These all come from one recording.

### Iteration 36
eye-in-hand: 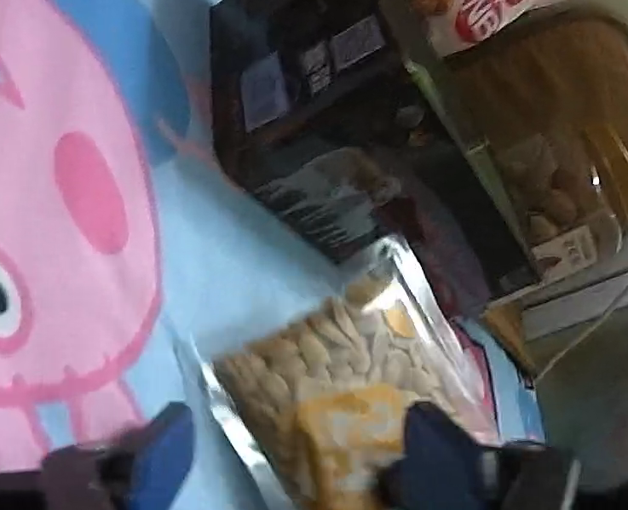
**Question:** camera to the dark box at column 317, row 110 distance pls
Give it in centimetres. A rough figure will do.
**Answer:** Roughly 23 cm.


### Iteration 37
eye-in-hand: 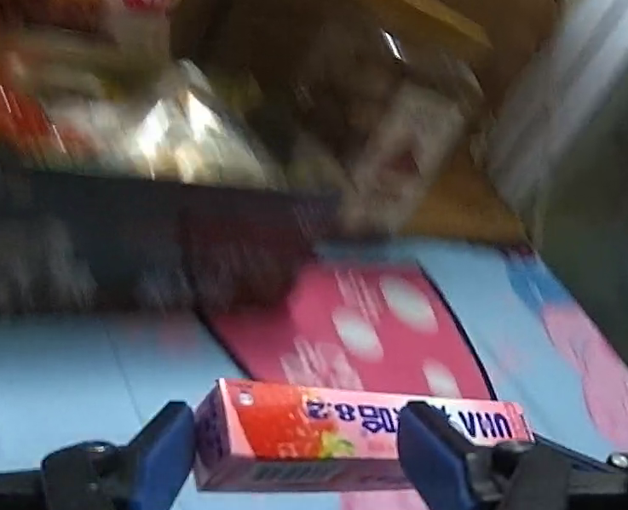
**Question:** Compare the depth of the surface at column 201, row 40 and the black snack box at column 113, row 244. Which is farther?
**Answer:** The surface at column 201, row 40.

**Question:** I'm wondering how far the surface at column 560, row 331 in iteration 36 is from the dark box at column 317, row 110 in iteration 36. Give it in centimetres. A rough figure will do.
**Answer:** Roughly 65 cm.

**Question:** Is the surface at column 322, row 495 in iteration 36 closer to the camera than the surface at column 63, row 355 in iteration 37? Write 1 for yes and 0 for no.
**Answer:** 1


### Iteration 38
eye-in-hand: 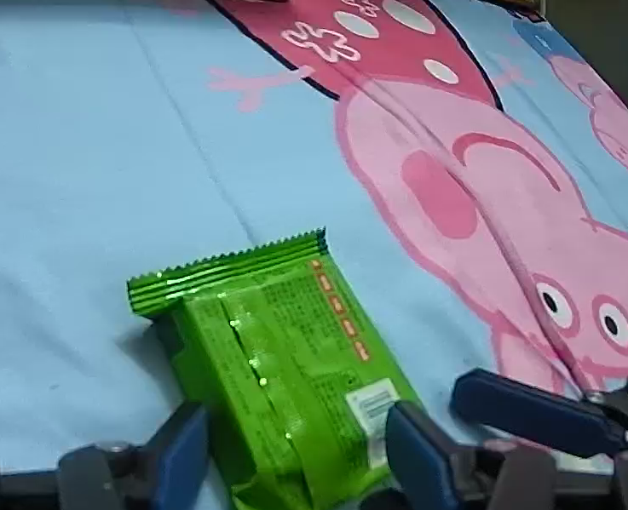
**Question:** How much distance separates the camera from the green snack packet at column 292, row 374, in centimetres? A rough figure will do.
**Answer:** Roughly 15 cm.

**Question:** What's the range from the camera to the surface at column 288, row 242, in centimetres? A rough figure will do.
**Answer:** Roughly 18 cm.

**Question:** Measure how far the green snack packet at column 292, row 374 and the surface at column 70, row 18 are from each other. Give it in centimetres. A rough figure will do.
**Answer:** Roughly 20 cm.

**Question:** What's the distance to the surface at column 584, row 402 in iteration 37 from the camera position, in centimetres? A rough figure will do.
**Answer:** Roughly 44 cm.

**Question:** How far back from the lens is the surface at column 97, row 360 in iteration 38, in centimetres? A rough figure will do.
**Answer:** Roughly 16 cm.

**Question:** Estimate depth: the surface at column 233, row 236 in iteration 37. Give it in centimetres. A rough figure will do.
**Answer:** Roughly 29 cm.

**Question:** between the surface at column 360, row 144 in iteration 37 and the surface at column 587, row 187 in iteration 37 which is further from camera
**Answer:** The surface at column 587, row 187 in iteration 37.

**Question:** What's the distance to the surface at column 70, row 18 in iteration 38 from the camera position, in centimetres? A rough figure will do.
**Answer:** Roughly 26 cm.

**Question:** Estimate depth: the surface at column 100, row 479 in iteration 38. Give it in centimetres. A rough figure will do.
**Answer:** Roughly 9 cm.

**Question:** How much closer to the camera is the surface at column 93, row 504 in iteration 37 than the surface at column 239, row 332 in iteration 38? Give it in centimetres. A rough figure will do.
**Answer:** 8 cm.

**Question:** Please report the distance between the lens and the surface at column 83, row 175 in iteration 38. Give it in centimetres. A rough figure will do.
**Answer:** Roughly 20 cm.

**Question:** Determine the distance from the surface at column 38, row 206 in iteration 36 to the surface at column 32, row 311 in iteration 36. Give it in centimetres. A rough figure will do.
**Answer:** Roughly 3 cm.

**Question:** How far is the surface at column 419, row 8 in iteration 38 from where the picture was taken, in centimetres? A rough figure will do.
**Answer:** Roughly 44 cm.

